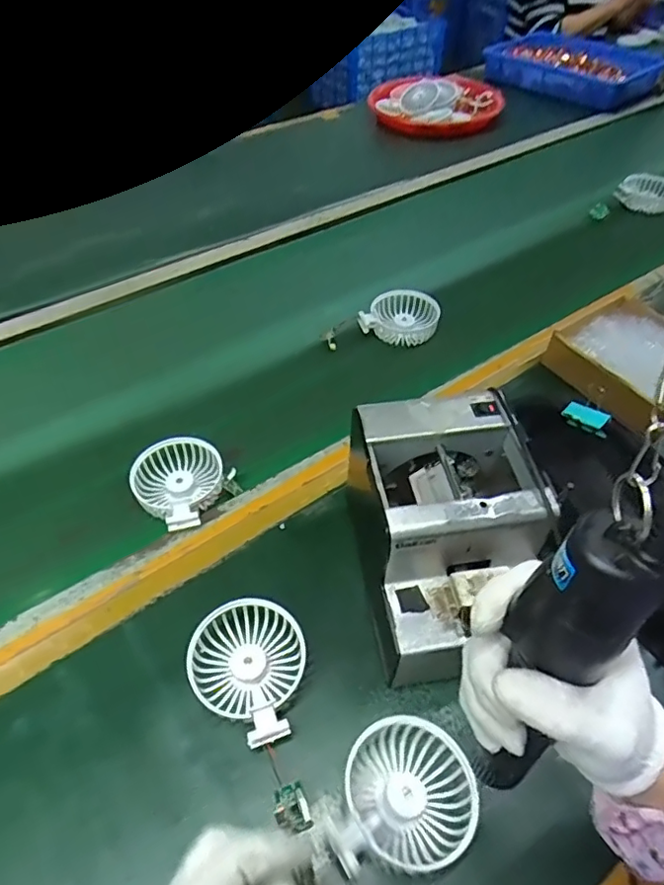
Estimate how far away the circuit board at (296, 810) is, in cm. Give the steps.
Endpoints: (283, 785), (299, 833)
True span ≈ 3.5 cm
Span in the image = √((299 - 283)² + (833 - 785)²) = 51 px
Focal length ≈ 570 px
Distance from the camera = focal length × true span / span in the image = 570 × 3.5 / 51 = 39.1 cm
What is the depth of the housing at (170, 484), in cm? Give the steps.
Endpoints: (128, 479), (224, 479)
True span ≈ 9.6 cm
Span in the image = 224 - 128 = 96 px
Distance from the camera = focal length × true span / span in the image = 570 × 9.6 / 96 = 57.0 cm
